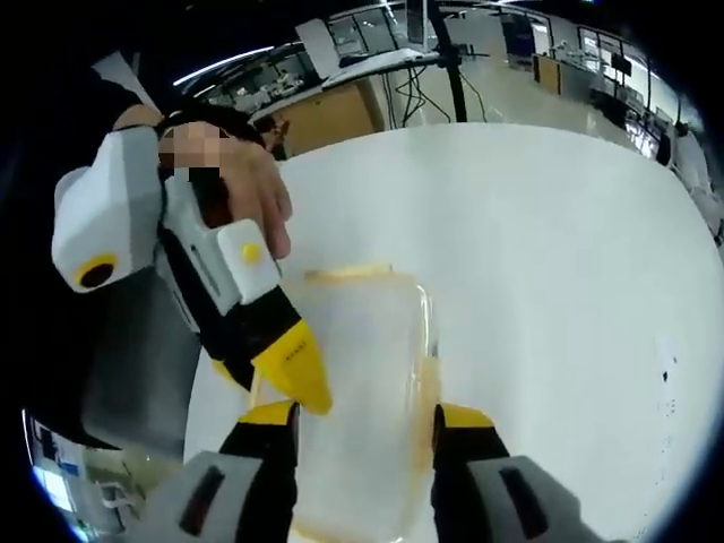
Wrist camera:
> What's the as-the-crow-flies distance from point (324, 149) to point (360, 223)? Report lengths in centimetres.
29.1
> Need depth of point (257, 475) from the camera. Report lengths in centimetres.
4.8
> Can you tell how far point (335, 424) is from the camera? Report lengths in centimetres.
18.3
> For this image, determine the depth of point (316, 207). Report lengths in centimetres.
34.1
> Which object has the greater depth, point (360, 223) or point (544, 402)?
point (360, 223)
